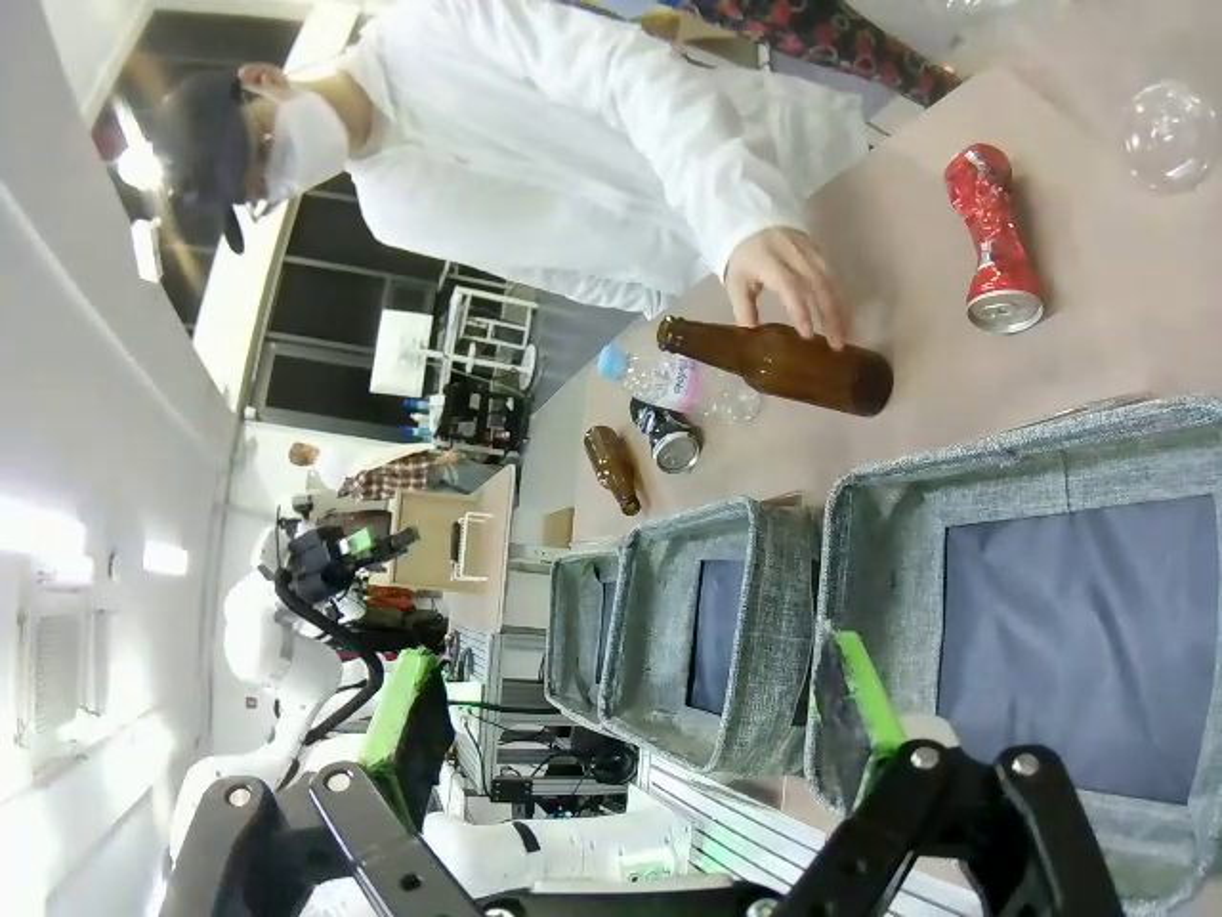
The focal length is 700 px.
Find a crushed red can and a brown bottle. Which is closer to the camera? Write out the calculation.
Crushed red can: pixel (1003, 295), depth: about 36.7 cm
Brown bottle: pixel (783, 363), depth: about 48.8 cm
Compare the depths: 36.7 < 48.8
Answer: crushed red can
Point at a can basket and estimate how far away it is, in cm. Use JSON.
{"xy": [753, 740], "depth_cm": 48.0}
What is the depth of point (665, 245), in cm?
83.2
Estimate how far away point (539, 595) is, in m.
3.315
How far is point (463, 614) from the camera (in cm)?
275.2
